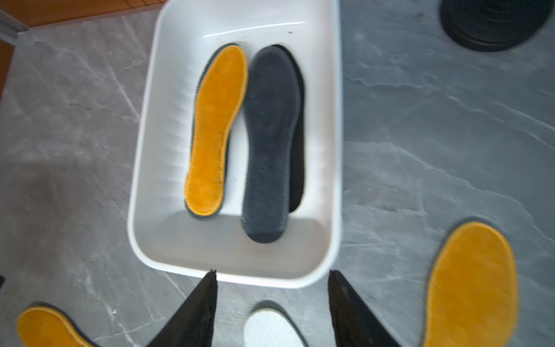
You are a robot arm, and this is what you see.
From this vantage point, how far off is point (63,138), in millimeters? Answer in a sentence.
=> Along the camera's viewing axis, point (63,138) is 382 mm out.
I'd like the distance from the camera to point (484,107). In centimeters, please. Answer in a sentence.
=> In camera coordinates, point (484,107) has a depth of 25.3 cm.
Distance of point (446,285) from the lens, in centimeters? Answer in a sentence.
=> The range from the camera to point (446,285) is 23.6 cm.
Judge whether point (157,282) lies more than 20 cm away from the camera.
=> Yes
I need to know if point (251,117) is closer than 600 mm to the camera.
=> Yes
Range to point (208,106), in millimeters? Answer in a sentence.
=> Point (208,106) sits 286 mm from the camera.
